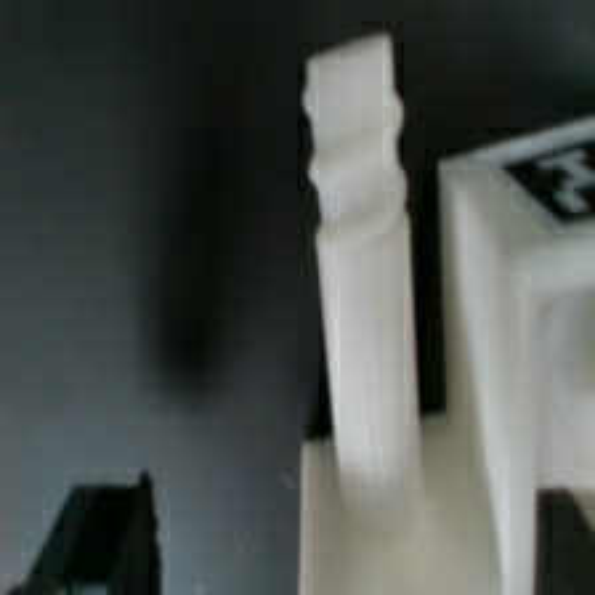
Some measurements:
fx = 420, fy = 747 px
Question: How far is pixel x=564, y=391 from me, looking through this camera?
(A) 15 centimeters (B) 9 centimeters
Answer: (B) 9 centimeters

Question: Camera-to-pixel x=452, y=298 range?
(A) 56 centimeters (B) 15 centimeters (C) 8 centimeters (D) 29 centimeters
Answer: (C) 8 centimeters

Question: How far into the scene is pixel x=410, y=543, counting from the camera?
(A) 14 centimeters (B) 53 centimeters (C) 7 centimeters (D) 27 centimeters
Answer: (C) 7 centimeters

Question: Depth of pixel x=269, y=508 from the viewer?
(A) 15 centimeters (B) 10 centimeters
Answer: (B) 10 centimeters

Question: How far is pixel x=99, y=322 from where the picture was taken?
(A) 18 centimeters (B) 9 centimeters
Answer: (B) 9 centimeters

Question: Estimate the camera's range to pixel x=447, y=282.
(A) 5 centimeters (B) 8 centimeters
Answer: (B) 8 centimeters

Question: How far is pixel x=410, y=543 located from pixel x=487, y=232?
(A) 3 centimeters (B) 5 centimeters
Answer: (A) 3 centimeters

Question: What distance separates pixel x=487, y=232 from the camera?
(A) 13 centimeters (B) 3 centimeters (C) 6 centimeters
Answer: (C) 6 centimeters

